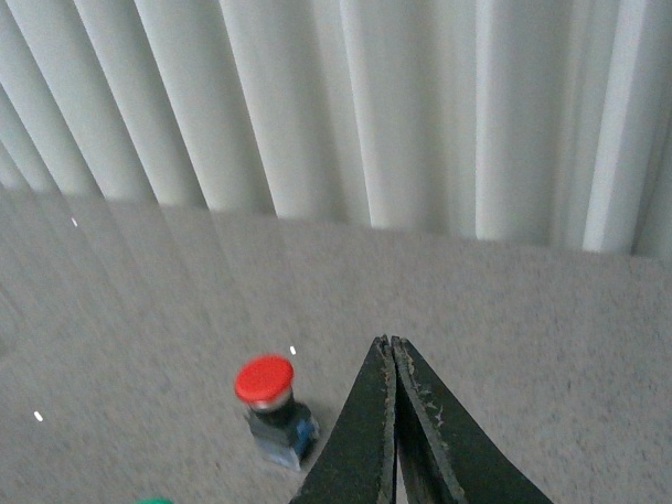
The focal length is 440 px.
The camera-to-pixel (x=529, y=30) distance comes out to 0.396 meters.
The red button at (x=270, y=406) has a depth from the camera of 0.270 meters.
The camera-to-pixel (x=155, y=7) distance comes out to 0.547 meters.
